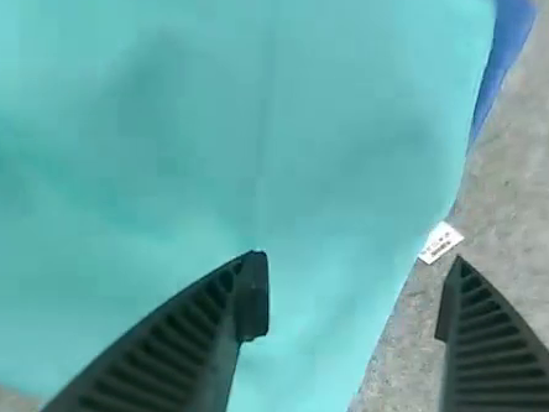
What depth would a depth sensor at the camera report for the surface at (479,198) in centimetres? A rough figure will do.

The depth of the surface at (479,198) is 24 cm.

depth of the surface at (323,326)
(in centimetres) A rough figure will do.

In camera coordinates, the surface at (323,326) has a depth of 21 cm.

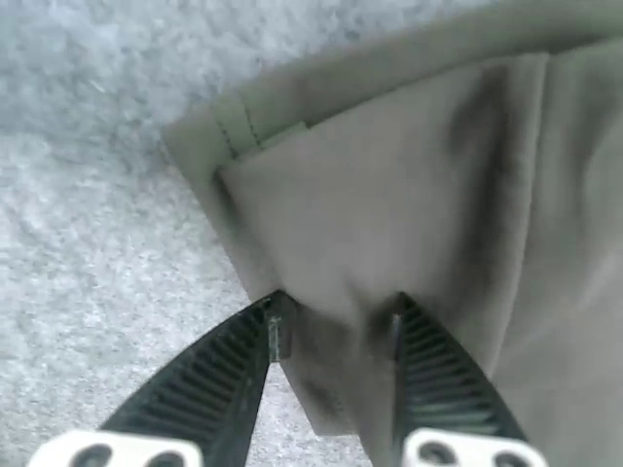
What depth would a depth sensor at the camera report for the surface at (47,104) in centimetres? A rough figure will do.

The depth of the surface at (47,104) is 11 cm.

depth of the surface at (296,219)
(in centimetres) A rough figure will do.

In camera coordinates, the surface at (296,219) has a depth of 11 cm.

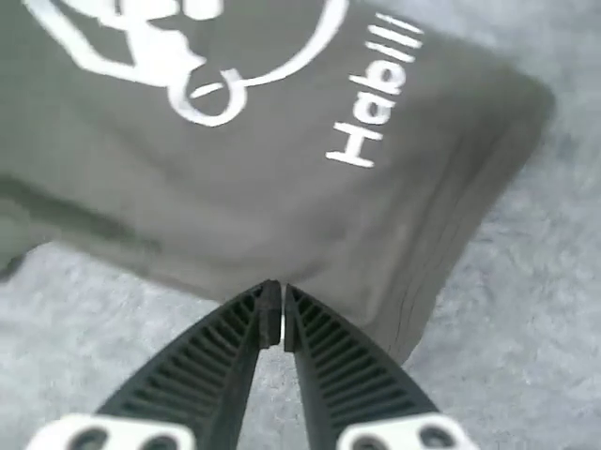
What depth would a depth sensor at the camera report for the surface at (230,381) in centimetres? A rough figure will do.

The depth of the surface at (230,381) is 9 cm.

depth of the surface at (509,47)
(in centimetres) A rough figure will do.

In camera coordinates, the surface at (509,47) has a depth of 19 cm.

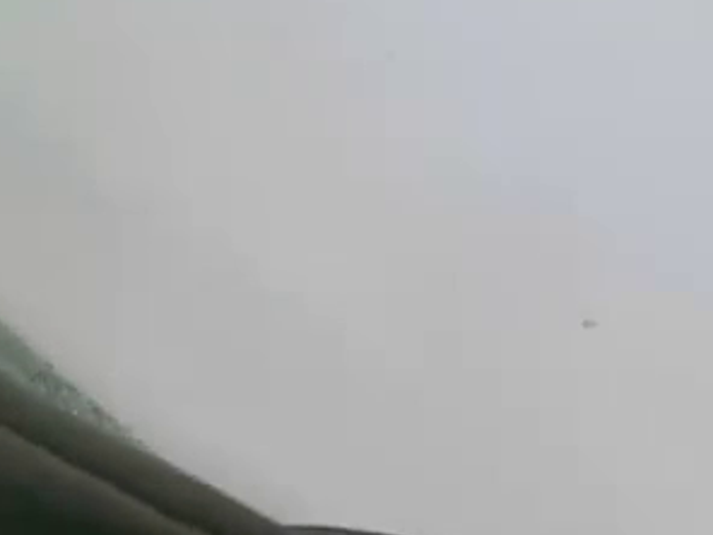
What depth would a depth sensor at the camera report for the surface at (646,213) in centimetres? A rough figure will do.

The depth of the surface at (646,213) is 25 cm.

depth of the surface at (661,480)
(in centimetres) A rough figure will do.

In camera coordinates, the surface at (661,480) has a depth of 25 cm.

